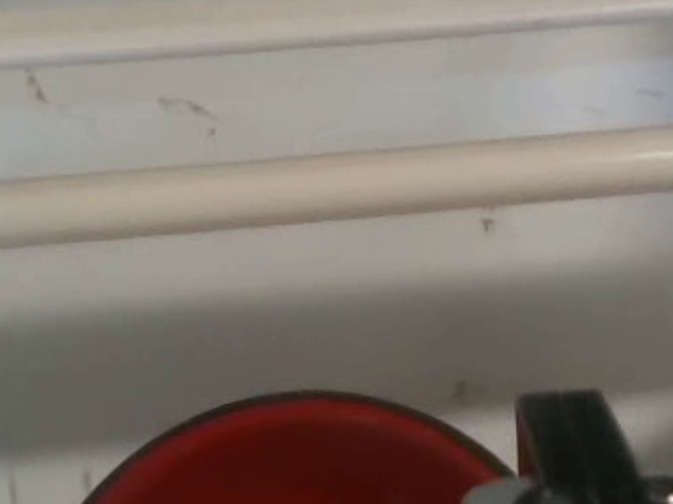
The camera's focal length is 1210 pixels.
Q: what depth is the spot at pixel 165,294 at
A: About 46 cm
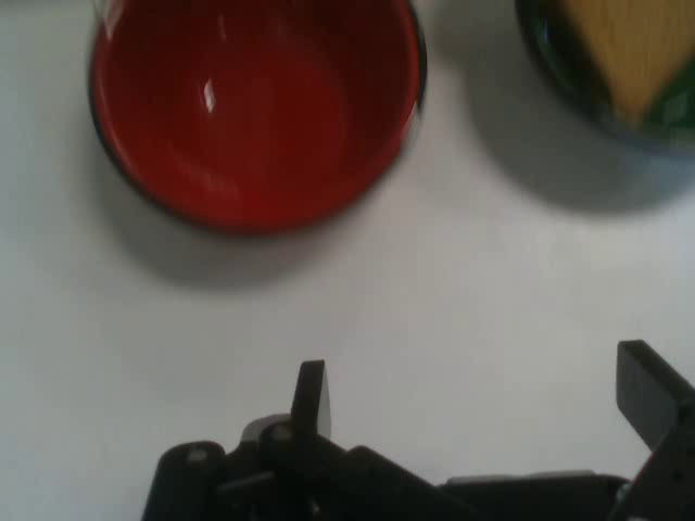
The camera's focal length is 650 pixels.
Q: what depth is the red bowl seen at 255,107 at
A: About 34 cm
